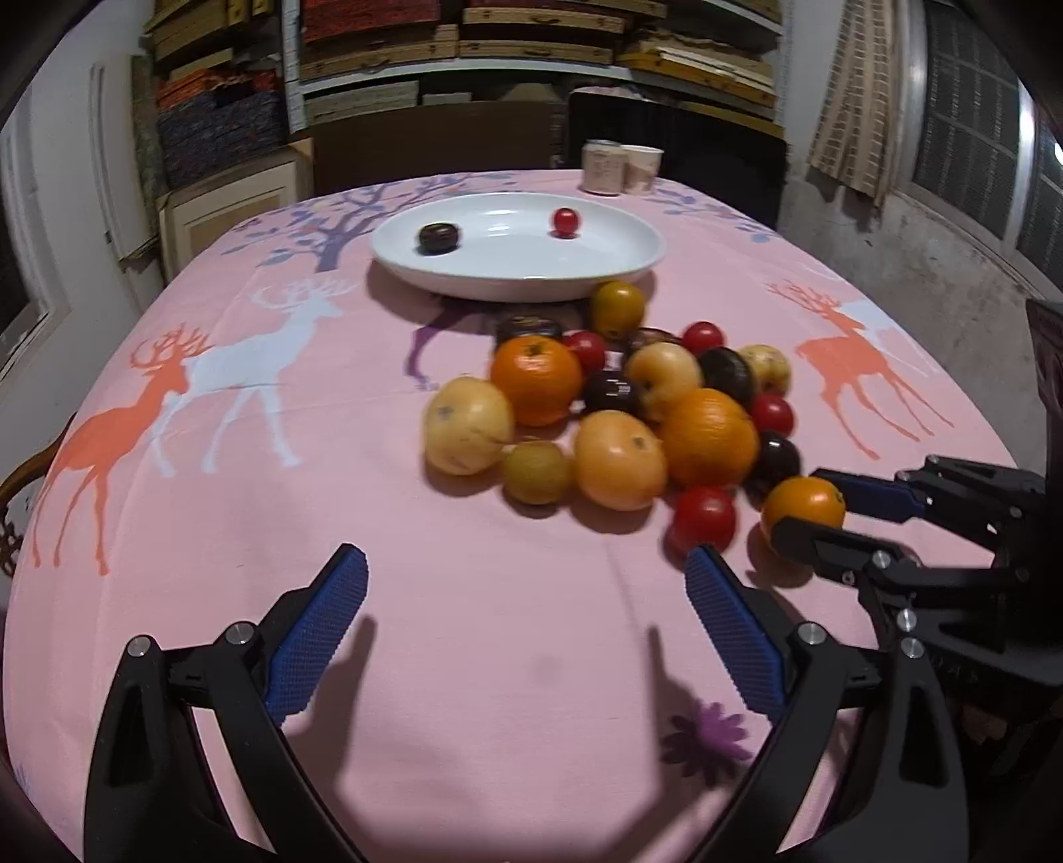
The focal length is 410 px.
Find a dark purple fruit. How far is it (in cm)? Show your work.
Location: (606, 391)
Edge pixels: (582, 392), (637, 393)
Size in pixels = sqrt((637 - 582)^2 + (393 - 392)^2) = 55 px
Physical size ≈ 2.7 cm
Depth = focal length * physical size / size in pixels = 410 * 2.7 / 55 = 20.1 cm
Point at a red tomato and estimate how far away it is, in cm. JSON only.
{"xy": [706, 516], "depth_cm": 14.2}
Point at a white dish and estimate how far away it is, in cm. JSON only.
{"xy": [511, 255], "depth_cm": 34.2}
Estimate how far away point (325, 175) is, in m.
1.048
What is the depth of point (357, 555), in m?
0.105
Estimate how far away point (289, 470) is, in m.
0.177
